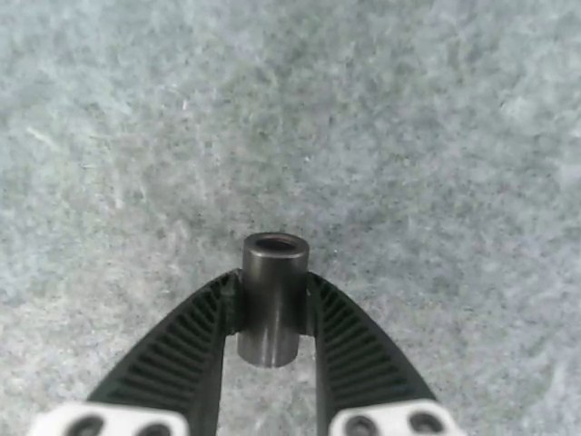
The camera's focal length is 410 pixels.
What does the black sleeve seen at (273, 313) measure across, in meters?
0.018 m

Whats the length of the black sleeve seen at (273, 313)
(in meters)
0.038 m

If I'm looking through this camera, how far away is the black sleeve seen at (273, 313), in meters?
0.113 m

